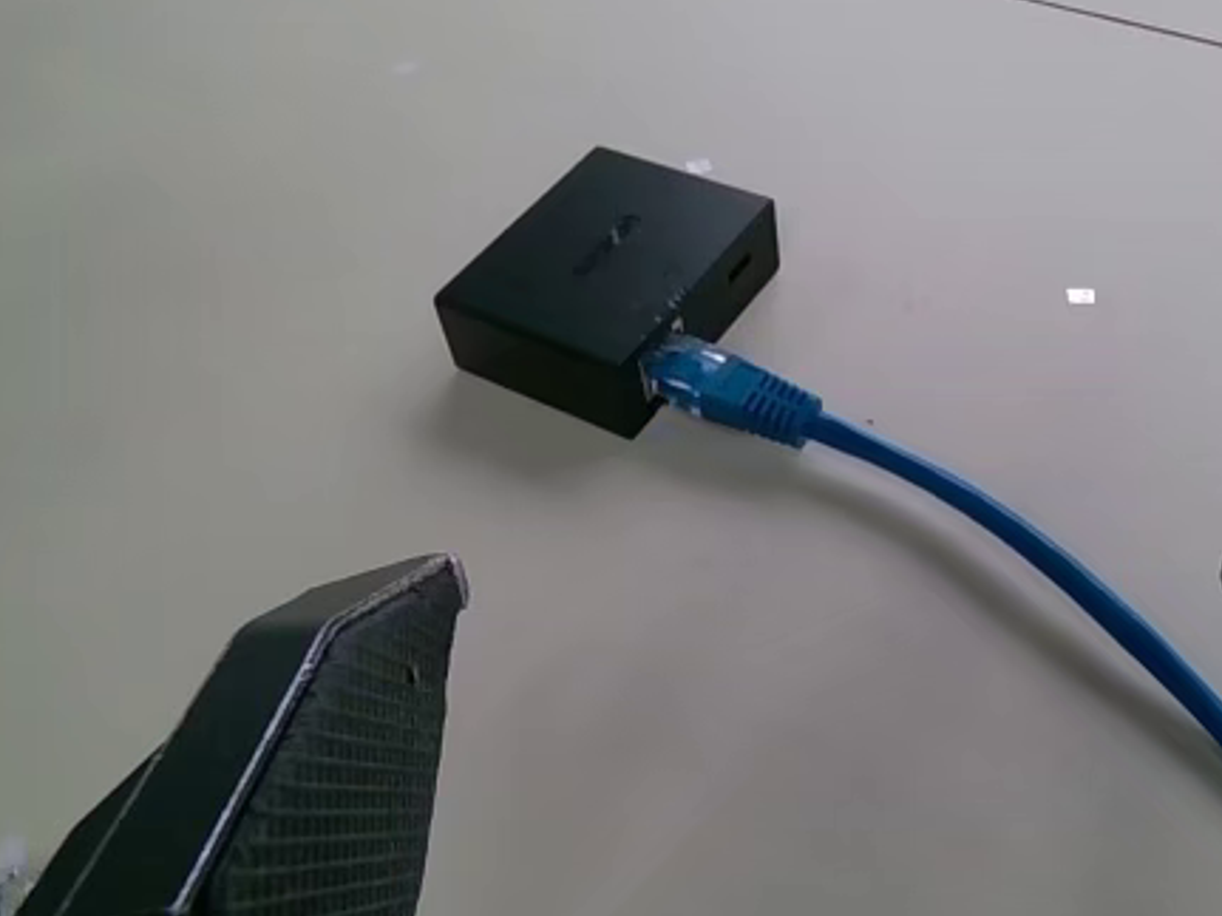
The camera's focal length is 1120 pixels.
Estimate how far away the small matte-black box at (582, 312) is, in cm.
22.3
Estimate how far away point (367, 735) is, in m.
0.078
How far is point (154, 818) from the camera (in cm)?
6.2
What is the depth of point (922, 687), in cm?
16.3
